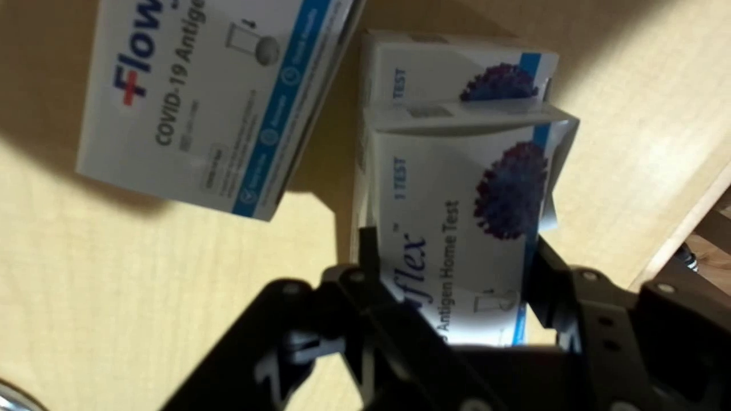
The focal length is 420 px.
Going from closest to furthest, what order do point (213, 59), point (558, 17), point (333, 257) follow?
point (213, 59) < point (558, 17) < point (333, 257)

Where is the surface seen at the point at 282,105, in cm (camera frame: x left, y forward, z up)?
(2.8, 13.6, 3.3)

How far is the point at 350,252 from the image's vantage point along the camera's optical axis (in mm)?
210

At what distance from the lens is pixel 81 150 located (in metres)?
0.133

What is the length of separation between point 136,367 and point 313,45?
199 mm

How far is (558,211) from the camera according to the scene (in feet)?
0.727

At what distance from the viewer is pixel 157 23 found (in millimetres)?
118

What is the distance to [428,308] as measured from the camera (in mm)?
148

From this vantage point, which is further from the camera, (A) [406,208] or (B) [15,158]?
(B) [15,158]

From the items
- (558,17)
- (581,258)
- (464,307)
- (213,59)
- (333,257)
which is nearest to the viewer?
(213,59)

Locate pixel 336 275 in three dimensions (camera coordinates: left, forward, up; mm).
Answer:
(10, 125, -21)

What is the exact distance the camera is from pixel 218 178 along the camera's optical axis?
14.5 cm

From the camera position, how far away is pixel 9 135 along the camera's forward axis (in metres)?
0.154

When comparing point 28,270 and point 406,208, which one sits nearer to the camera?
point 406,208

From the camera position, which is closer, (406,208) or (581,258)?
(406,208)

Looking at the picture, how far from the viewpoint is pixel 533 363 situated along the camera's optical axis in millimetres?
91

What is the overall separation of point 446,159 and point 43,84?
142 millimetres

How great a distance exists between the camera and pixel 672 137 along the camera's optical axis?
8.22 inches

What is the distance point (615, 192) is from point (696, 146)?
0.044m

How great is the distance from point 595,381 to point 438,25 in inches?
5.25

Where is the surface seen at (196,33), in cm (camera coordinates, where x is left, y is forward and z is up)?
(4.9, 12.0, 5.0)

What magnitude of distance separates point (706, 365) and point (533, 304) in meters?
0.049

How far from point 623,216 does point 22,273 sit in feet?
0.975
